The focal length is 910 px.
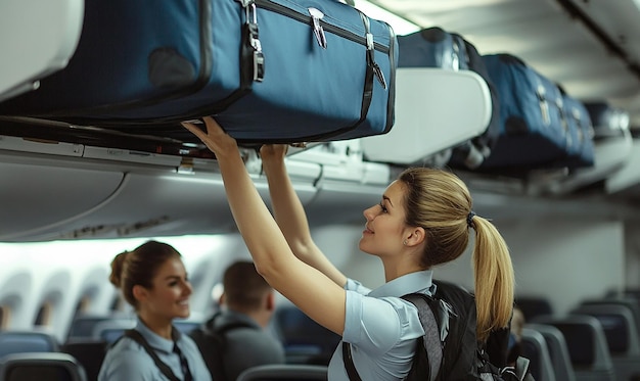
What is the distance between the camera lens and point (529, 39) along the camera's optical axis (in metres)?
6.03

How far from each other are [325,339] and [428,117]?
4053mm

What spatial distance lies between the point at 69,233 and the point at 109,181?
0.78 metres

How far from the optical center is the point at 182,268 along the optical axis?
3.92 meters

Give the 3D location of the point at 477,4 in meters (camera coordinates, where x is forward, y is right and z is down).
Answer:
(5.13, 0.89, -1.05)

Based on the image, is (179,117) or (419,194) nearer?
(179,117)

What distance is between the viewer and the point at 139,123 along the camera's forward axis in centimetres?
227

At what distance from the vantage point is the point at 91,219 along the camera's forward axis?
125 inches

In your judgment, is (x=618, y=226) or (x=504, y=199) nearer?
(x=504, y=199)

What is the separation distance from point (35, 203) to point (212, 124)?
0.80 metres

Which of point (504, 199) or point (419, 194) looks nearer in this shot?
point (419, 194)

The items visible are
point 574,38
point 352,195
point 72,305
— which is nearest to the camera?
point 352,195

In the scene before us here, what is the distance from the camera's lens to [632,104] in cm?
909

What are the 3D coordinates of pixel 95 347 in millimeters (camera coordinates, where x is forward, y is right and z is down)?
(5289, -1305, 916)

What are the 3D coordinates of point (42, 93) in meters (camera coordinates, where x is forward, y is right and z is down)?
(2.09, -0.64, -0.22)

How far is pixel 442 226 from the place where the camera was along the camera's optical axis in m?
2.65

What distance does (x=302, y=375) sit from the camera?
331 cm

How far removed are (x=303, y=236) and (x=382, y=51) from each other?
0.81 meters

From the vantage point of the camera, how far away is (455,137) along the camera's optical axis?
12.9ft

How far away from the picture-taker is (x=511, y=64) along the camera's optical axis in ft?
15.7

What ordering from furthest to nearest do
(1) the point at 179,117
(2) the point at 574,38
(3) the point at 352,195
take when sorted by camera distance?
(2) the point at 574,38 → (3) the point at 352,195 → (1) the point at 179,117

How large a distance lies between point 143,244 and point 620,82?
516 cm

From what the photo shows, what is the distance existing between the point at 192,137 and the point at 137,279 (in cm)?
125
